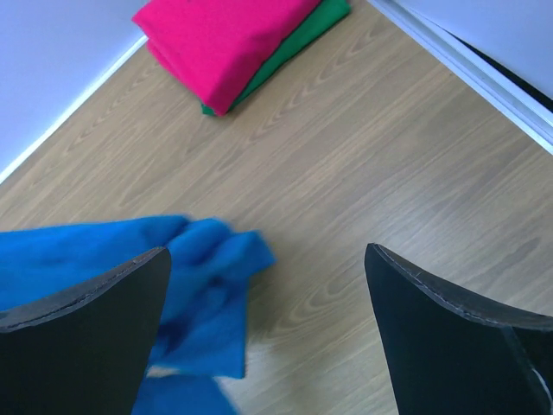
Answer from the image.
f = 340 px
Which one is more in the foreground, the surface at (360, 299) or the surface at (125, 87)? surface at (360, 299)
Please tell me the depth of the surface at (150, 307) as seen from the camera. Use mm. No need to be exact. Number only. 126
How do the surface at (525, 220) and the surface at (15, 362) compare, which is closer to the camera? surface at (15, 362)
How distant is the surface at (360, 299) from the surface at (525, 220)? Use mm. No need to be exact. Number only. 167
